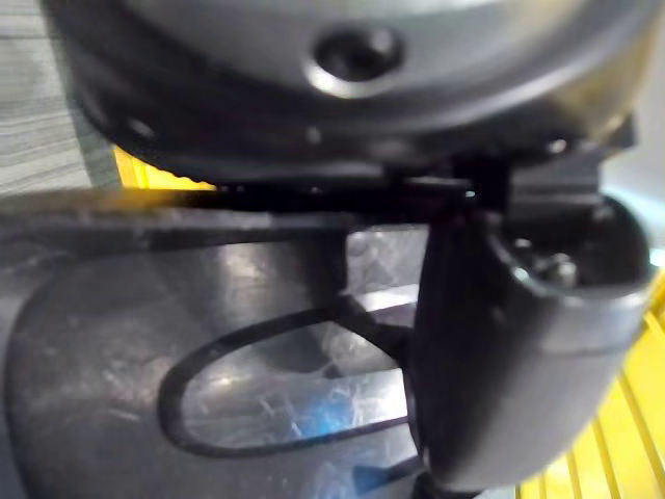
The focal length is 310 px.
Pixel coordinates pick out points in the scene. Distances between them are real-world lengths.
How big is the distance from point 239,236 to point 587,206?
6.6cm

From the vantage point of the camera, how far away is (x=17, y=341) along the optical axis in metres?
0.06

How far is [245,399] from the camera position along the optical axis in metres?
0.08

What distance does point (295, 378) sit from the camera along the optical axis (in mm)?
86

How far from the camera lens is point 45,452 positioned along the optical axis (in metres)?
0.07

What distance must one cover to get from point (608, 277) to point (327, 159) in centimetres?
4.9

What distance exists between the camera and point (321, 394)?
0.293ft

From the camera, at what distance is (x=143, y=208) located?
2.39 inches

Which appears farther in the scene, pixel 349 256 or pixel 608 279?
pixel 349 256

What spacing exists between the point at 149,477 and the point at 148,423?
0.66 inches

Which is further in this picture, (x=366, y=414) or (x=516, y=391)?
(x=366, y=414)

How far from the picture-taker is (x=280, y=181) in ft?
0.19

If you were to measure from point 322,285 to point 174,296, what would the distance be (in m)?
0.03

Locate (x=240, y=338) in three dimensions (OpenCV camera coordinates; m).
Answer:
(-0.027, 0.018, 0.078)

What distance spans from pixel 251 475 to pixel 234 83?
0.10 m

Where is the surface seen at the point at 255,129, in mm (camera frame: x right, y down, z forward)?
(-14, -21, 49)

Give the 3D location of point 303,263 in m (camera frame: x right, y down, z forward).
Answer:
(-0.010, 0.000, 0.074)

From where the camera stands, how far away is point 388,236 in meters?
0.08

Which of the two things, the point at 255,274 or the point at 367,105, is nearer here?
the point at 367,105

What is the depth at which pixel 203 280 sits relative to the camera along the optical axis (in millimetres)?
69
